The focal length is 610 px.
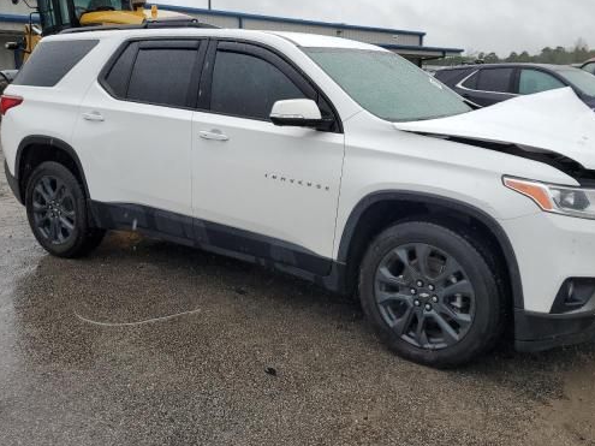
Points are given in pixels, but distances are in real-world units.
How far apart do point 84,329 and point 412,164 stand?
7.41 ft

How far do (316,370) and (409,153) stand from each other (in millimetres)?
1285

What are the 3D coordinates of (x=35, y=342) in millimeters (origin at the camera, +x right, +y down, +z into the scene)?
(-1548, 701, 3713)

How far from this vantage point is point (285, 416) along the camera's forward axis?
9.63 ft

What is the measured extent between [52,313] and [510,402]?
9.54ft

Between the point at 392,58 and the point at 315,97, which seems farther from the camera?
the point at 392,58

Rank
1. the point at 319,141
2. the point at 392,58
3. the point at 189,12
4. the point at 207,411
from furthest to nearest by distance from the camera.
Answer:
the point at 189,12
the point at 392,58
the point at 319,141
the point at 207,411

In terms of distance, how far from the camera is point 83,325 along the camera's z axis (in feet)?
12.9

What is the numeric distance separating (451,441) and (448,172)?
1.30m

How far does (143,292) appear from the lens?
4.48m

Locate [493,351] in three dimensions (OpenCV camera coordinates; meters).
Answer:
(1.15, 0.75, 3.57)

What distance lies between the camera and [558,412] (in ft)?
9.77

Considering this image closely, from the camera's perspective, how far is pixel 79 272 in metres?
4.89

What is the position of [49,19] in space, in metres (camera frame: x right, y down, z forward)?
(-5.04, -4.14, 12.51)

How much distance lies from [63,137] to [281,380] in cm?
278

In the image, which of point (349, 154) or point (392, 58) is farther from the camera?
point (392, 58)

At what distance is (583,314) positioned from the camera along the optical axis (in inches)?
117

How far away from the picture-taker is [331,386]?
321 centimetres

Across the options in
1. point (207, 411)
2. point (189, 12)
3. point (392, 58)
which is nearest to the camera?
point (207, 411)

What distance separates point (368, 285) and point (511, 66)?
6929 millimetres

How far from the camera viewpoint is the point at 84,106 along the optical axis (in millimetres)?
4690

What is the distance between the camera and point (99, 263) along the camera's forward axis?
5.09 metres

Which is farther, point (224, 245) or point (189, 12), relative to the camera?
point (189, 12)
